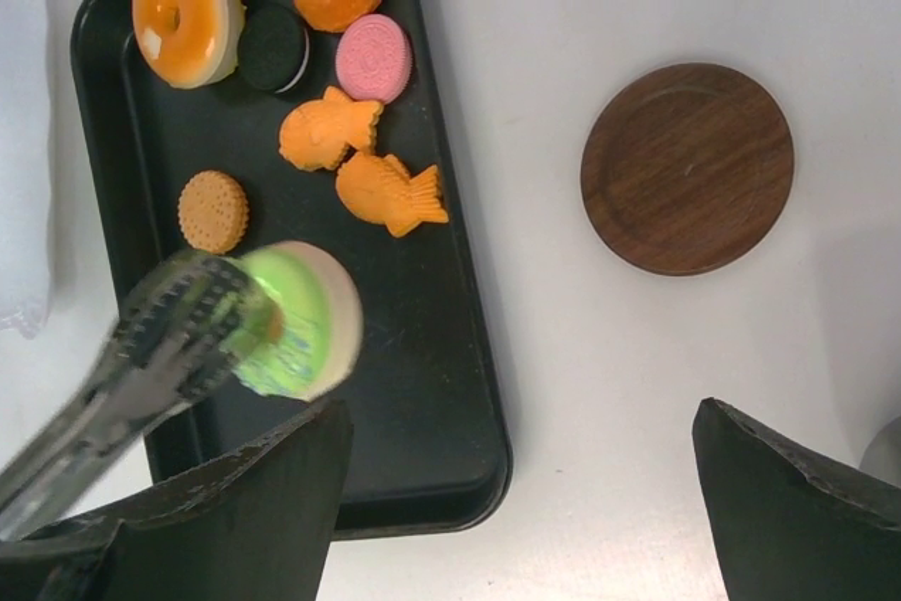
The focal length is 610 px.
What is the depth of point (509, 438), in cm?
29.2
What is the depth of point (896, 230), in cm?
23.5
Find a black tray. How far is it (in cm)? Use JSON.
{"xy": [429, 467], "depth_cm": 32.2}
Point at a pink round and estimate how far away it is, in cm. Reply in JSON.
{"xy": [371, 50], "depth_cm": 30.7}
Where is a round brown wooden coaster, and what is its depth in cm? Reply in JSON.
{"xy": [689, 159], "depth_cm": 25.6}
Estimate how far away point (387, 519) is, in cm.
31.6
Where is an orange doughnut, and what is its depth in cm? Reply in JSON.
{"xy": [187, 29], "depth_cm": 32.4}
